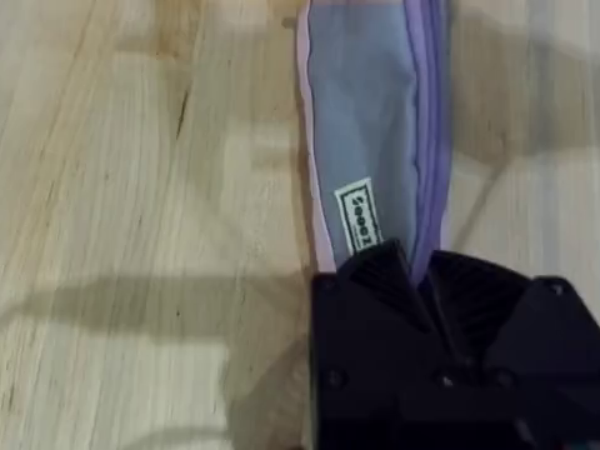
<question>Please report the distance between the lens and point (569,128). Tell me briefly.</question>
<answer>From the lens, point (569,128) is about 12.7 inches away.</answer>
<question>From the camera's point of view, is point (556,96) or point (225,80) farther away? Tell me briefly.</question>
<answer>Of point (225,80) and point (556,96), the one with the larger depth is point (556,96).</answer>
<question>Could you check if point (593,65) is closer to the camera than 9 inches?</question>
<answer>No</answer>
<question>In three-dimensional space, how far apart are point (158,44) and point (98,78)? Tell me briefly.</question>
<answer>The estimated distance from point (98,78) to point (158,44) is 1.6 inches.</answer>
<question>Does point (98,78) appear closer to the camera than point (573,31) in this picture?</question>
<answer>Yes</answer>
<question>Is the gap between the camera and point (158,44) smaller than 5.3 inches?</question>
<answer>No</answer>
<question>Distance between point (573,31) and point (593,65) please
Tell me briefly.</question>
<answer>The segment joining point (573,31) and point (593,65) has a length of 1.2 inches.</answer>
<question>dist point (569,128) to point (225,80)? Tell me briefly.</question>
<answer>As the crow flies, point (569,128) to point (225,80) is 9.5 inches.</answer>
